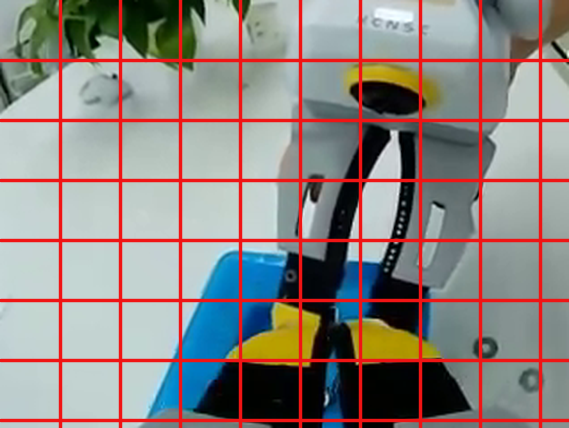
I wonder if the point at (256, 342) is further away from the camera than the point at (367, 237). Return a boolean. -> False
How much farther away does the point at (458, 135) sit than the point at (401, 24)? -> About 48 mm.
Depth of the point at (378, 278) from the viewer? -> About 150 mm.
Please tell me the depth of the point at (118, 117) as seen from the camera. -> About 555 mm.
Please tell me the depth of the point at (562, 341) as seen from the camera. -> About 186 mm.
